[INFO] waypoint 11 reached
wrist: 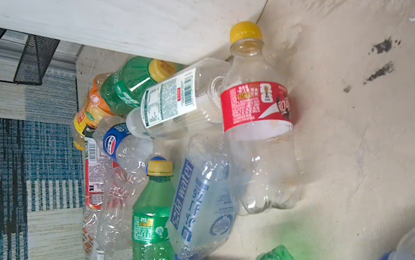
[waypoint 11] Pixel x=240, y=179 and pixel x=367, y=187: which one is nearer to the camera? pixel x=367, y=187
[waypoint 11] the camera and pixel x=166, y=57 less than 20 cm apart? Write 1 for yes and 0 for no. 0
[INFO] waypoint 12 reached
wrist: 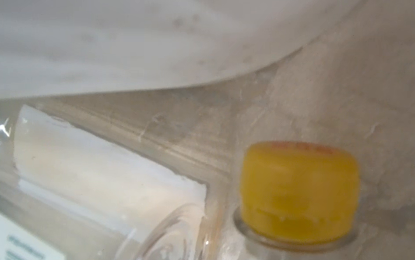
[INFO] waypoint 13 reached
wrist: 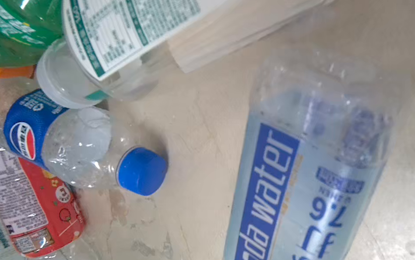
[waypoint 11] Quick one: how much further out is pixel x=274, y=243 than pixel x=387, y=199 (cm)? 8.8 cm
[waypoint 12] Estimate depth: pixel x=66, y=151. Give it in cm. 16.3 cm
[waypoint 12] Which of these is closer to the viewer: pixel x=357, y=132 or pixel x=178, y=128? pixel x=357, y=132
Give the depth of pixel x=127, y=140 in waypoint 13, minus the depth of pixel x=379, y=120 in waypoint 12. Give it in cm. 18.7 cm
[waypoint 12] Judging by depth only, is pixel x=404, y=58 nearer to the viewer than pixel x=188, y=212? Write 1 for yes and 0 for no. 1
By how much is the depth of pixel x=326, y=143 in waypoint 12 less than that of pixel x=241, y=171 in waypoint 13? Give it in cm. 2.3 cm
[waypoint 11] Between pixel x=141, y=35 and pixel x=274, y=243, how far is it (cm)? 21.8 cm
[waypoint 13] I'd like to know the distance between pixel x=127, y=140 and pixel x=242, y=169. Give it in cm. 17.3 cm
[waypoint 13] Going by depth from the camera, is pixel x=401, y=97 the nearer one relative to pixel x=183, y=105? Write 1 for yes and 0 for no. 1
